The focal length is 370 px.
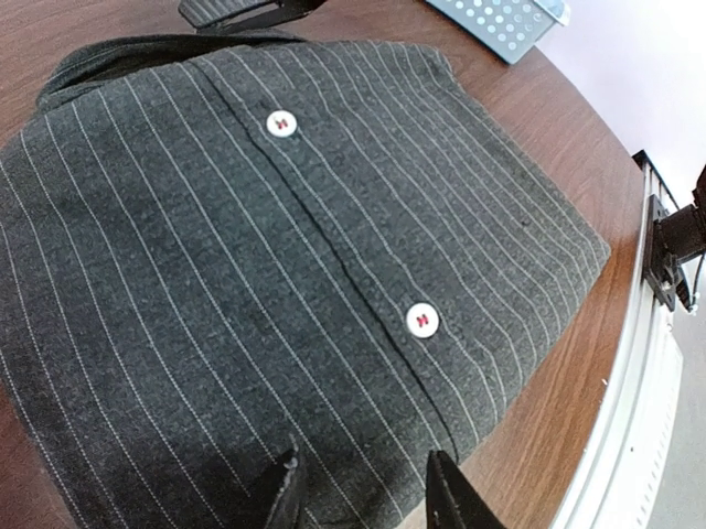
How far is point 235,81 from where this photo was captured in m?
0.131

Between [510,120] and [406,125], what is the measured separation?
19.4 centimetres

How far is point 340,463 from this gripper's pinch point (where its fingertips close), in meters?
0.007

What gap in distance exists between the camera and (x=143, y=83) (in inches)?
4.54

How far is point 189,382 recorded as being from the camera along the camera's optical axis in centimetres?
9.1

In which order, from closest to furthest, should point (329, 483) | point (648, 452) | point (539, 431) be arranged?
point (329, 483) < point (539, 431) < point (648, 452)

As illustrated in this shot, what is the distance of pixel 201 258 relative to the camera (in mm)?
106

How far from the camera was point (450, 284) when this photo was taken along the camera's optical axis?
131mm

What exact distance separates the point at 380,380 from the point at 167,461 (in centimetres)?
6.5

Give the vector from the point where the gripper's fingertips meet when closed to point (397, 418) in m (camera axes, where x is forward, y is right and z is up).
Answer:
(0.011, 0.009, 0.011)

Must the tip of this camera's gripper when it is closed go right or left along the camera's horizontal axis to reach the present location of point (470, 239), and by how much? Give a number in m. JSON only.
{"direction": "right", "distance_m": 0.043}

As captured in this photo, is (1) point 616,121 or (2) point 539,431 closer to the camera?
(2) point 539,431

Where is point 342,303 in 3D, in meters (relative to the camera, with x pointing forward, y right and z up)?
(0.114, -0.006, -0.009)

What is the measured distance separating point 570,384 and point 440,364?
15.9 cm

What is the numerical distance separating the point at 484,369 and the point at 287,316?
6.9cm

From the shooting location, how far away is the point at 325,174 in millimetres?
131

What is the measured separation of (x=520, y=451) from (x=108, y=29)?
37.1 cm

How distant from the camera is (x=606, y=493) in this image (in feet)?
0.645

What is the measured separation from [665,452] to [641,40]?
55.4cm

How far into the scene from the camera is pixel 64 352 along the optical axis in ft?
0.264

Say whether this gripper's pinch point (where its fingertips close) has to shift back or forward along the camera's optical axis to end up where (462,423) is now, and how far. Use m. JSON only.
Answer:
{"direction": "forward", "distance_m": 0.019}

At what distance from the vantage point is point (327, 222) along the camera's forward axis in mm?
123

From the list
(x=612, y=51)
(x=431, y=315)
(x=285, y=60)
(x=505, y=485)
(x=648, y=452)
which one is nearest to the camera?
(x=431, y=315)

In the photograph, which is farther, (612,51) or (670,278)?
(612,51)

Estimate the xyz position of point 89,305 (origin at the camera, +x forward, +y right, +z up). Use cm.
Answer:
(8.9, -8.1, -0.9)

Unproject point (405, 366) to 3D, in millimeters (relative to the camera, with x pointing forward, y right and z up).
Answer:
(112, 13, -28)
